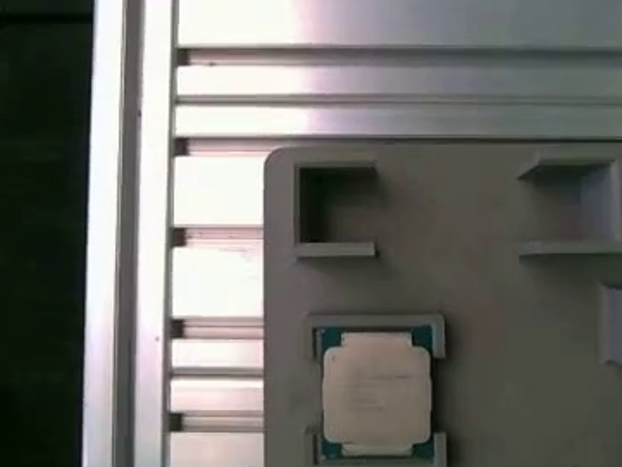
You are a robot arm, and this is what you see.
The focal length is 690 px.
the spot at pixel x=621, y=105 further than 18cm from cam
Yep.

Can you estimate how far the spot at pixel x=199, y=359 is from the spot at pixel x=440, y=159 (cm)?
Around 13.5cm.

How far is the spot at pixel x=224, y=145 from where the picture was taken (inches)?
Around 12.1in.

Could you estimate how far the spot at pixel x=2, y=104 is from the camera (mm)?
Around 1194mm.

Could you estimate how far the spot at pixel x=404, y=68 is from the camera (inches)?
Around 11.8in.

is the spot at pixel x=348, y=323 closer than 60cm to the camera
Yep.

